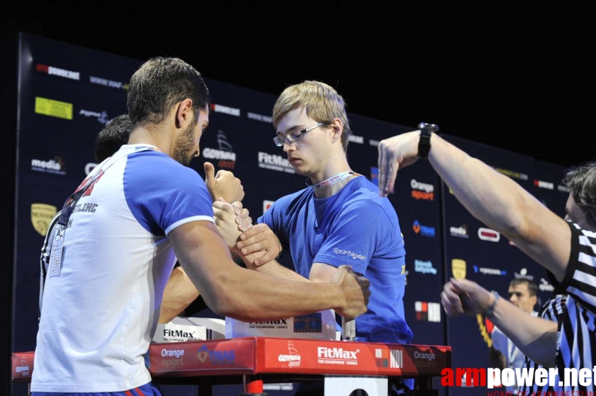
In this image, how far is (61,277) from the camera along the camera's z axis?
157 centimetres

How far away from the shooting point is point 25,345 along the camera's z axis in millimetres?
4001

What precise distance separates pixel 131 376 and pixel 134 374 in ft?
0.04

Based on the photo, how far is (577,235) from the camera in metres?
1.41

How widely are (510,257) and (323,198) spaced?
17.2ft

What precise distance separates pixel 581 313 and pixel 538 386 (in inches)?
56.4

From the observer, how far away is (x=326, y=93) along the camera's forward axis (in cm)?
248

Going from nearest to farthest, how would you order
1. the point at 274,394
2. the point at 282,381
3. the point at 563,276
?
1. the point at 563,276
2. the point at 282,381
3. the point at 274,394

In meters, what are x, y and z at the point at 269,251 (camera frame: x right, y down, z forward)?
(-0.08, 0.15, 1.96)

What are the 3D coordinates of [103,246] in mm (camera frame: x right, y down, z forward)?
(-429, 106, 1523)

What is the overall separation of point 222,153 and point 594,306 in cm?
391

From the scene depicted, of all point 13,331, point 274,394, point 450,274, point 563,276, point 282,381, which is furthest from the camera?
point 450,274

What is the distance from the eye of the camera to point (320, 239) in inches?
87.2

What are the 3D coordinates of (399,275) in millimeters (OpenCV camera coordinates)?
(316, 241, 2160)

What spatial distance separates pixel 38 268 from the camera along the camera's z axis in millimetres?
4127

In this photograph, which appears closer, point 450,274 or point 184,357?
point 184,357

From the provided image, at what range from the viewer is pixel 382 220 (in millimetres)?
2092

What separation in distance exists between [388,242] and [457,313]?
0.47 meters

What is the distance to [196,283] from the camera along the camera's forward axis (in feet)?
4.97

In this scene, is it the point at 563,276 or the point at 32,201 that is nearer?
the point at 563,276

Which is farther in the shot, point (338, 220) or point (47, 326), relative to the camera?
point (338, 220)

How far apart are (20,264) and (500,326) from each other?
3.15m

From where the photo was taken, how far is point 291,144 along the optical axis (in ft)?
7.95
